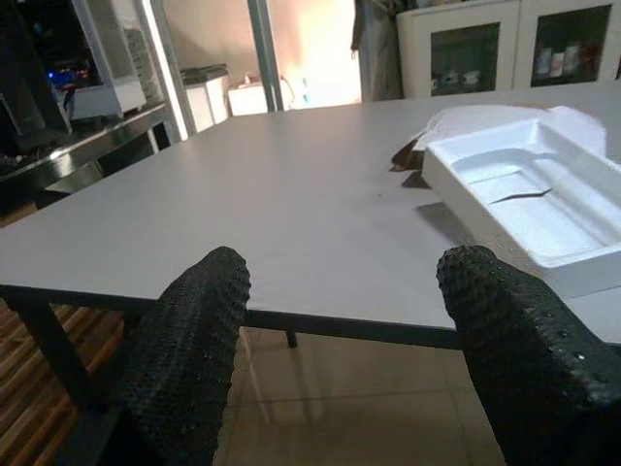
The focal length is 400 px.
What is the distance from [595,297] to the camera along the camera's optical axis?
19.8cm

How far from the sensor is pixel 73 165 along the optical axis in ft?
3.369

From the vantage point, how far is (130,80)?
120.9 cm

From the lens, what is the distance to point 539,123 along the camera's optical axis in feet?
0.939

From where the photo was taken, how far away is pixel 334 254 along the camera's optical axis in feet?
0.929

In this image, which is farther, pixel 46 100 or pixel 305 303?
pixel 46 100

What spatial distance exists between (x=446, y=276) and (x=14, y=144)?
107.2cm

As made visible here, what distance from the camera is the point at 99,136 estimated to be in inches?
44.36

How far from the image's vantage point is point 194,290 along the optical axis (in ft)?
0.252

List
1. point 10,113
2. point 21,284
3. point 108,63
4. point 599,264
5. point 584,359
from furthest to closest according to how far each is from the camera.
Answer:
point 108,63
point 10,113
point 21,284
point 599,264
point 584,359

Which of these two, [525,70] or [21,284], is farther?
[525,70]

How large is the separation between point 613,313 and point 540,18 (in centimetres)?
136.9

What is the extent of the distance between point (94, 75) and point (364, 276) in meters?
1.218

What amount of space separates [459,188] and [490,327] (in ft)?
0.651

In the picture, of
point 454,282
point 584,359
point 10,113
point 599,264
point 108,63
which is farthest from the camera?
point 108,63

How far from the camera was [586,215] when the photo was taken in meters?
0.246

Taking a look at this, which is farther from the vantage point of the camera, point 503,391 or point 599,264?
point 599,264

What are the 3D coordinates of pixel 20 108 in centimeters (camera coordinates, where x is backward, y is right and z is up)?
(-88.3, -67.5, 28.8)

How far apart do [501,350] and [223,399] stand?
5.4 cm

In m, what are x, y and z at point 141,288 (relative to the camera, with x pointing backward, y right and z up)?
(-0.281, -0.126, -0.041)

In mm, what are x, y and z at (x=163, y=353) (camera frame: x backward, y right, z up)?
(-61, -24, -19)

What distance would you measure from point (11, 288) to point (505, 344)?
0.387 metres

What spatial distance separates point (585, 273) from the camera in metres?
0.194
